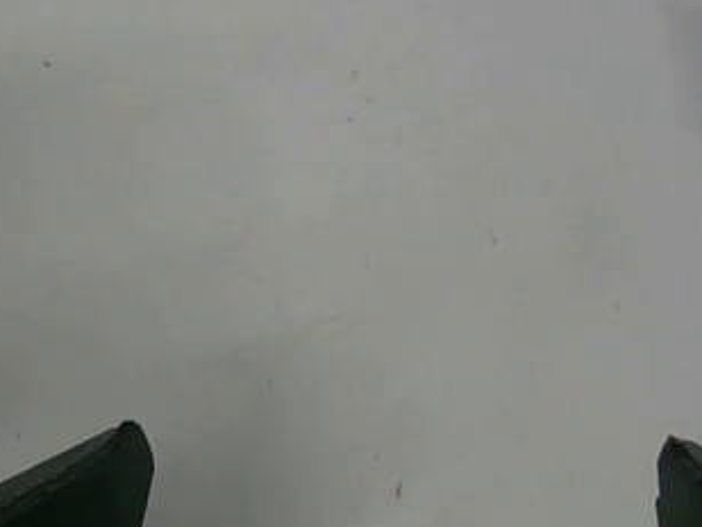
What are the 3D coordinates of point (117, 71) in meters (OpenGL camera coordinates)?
(-0.065, 0.054, -0.263)

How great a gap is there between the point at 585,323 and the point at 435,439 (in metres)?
0.10

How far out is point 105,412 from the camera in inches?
9.20

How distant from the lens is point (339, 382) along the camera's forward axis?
0.913ft

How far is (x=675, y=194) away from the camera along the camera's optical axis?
423mm

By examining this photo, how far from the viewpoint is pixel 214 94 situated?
28.1 centimetres

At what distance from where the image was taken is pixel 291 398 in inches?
10.51

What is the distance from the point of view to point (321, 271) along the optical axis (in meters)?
0.29

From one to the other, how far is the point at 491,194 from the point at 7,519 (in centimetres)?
26.3

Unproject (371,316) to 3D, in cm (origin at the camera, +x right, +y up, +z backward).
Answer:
(0.7, -1.8, -29.3)

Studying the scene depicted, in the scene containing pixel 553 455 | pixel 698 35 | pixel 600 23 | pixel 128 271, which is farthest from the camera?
pixel 698 35

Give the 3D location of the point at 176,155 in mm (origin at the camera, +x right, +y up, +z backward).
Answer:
(-50, 31, -267)

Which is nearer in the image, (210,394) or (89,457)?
(89,457)

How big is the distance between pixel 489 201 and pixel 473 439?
9.3 centimetres

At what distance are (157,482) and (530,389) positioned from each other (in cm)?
15.1

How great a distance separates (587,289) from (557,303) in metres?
0.02

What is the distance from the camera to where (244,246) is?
0.27 m

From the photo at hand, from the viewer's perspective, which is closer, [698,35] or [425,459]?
[425,459]

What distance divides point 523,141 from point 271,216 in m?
0.13

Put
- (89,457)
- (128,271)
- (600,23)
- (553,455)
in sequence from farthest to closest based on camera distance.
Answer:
(600,23), (553,455), (128,271), (89,457)

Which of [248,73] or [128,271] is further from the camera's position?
[248,73]

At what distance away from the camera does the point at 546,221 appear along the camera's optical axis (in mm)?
359

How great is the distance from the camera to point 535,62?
0.38 metres
